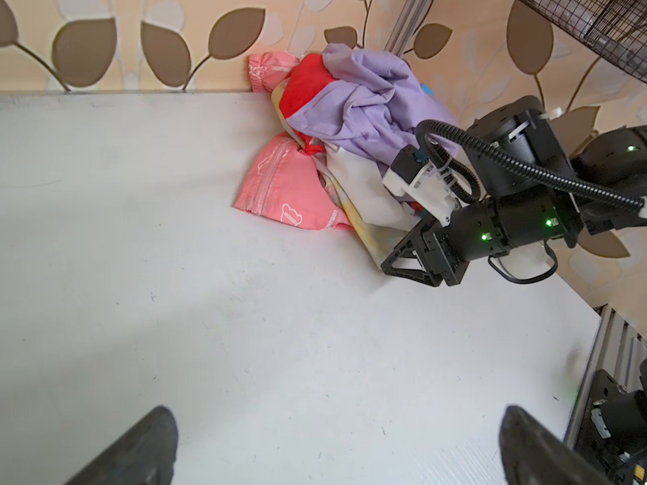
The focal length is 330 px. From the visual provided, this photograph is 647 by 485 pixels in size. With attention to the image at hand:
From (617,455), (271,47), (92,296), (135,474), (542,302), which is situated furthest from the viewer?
(271,47)

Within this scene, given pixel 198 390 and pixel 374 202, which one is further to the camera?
pixel 374 202

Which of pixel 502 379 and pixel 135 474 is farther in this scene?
pixel 502 379

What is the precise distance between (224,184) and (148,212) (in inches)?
4.02

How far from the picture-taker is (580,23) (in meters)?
0.478

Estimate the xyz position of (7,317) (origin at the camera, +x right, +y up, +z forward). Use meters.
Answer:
(-0.251, -0.055, 0.274)

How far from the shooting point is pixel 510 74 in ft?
2.196

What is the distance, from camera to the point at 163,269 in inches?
13.62

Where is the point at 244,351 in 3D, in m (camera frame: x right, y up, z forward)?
(-0.076, -0.099, 0.324)

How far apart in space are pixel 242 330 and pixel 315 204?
0.193 meters

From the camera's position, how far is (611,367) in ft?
1.694

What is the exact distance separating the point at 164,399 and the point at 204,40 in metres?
0.498

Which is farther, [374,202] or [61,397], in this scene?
[374,202]

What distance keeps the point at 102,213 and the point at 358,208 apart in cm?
30.4

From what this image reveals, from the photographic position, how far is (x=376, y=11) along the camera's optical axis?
70.7 centimetres

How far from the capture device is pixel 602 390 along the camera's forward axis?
46.4 centimetres

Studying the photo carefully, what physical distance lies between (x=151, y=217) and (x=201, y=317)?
0.431ft

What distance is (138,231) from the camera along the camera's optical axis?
36.2 centimetres

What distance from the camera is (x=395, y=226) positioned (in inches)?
18.89

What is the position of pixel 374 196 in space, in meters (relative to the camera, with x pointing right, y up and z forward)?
(0.073, 0.061, 0.458)

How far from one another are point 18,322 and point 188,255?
14.1cm

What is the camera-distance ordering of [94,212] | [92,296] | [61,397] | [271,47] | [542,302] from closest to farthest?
[61,397], [92,296], [94,212], [542,302], [271,47]

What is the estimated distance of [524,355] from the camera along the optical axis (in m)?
0.462
